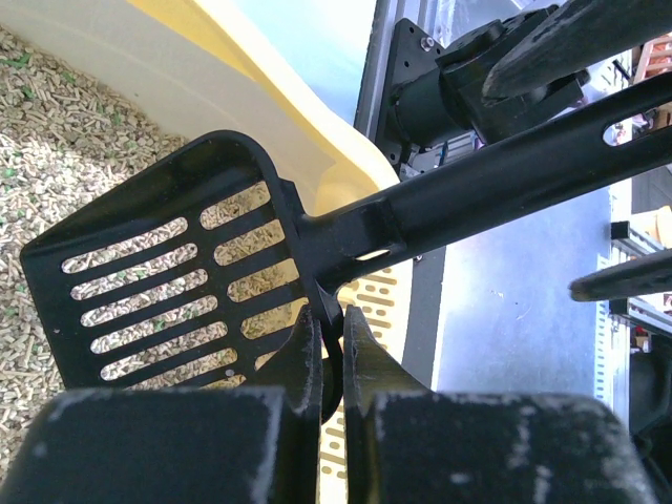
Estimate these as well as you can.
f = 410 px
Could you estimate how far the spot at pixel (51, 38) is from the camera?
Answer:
The spot at pixel (51, 38) appears at a camera distance of 0.215 m.
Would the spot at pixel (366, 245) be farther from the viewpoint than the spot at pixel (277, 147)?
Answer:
No
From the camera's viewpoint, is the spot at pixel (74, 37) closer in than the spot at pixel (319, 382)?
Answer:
No
